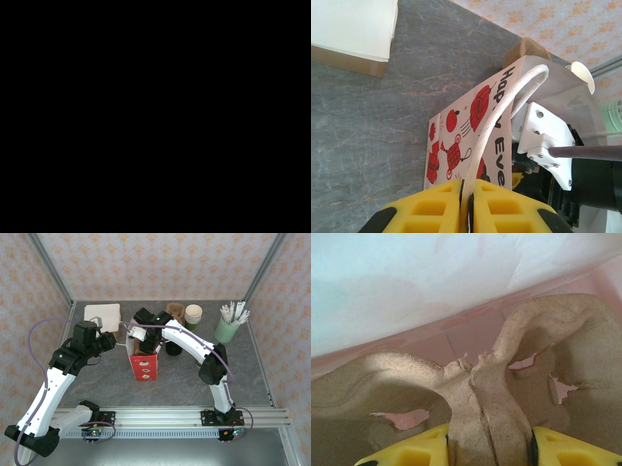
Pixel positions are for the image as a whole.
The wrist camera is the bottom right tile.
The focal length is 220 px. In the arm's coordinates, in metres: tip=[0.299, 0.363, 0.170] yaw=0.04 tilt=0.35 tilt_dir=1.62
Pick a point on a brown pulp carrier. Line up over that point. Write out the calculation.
Brown pulp carrier: at (563, 360)
Going straight down, the gripper lands at: (497, 437)
Offset right in the picture: about 0.040 m
Offset up in the picture: about 0.026 m
Picture right, in the arm's axes = (cos(yaw), sin(yaw)) = (cos(0.04), sin(0.04)) = (0.999, 0.040)
Picture up, in the arm's axes = (-sin(yaw), cos(yaw)) = (-0.040, 0.999)
Move = offset right * picture right + offset up * picture up = 0.040 * (0.999, 0.040) + 0.026 * (-0.040, 0.999) = (0.039, 0.028) m
Goal = tip + move = (0.299, 0.363) + (0.039, 0.028) = (0.338, 0.391) m
Length of the move = sqrt(0.039^2 + 0.028^2) = 0.048 m
Lined up before moving (within 0.02 m)? 0.048 >= 0.02, so no
